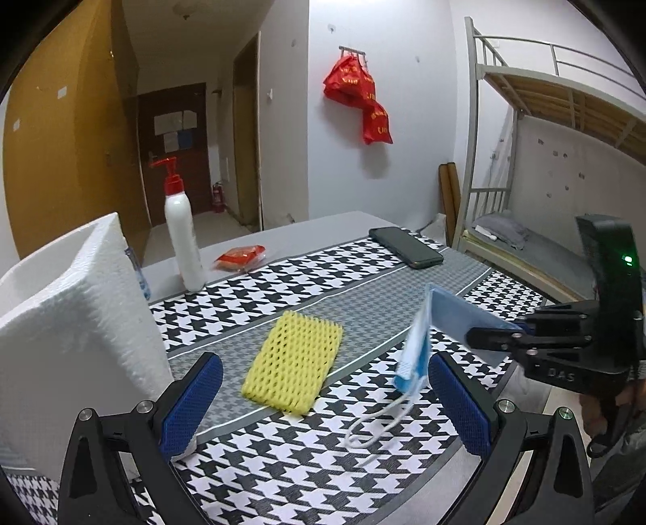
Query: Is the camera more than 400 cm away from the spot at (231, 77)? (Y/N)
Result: N.
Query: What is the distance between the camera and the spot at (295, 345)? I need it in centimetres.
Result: Approximately 24.2 cm.
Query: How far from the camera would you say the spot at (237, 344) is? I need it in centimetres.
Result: Roughly 25.8 cm from the viewpoint.
